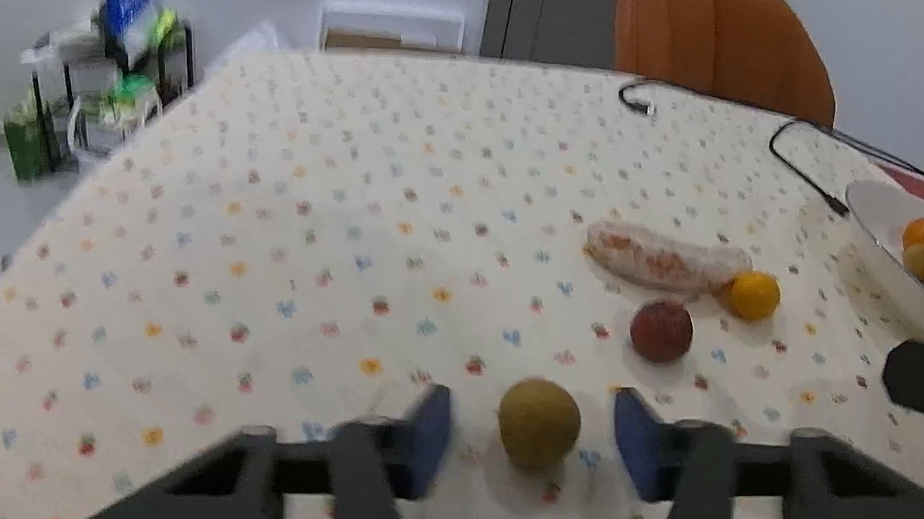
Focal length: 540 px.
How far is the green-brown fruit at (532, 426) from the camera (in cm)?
16.3
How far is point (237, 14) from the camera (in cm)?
138.5
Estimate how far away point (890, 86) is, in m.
1.03
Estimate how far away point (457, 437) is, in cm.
16.5
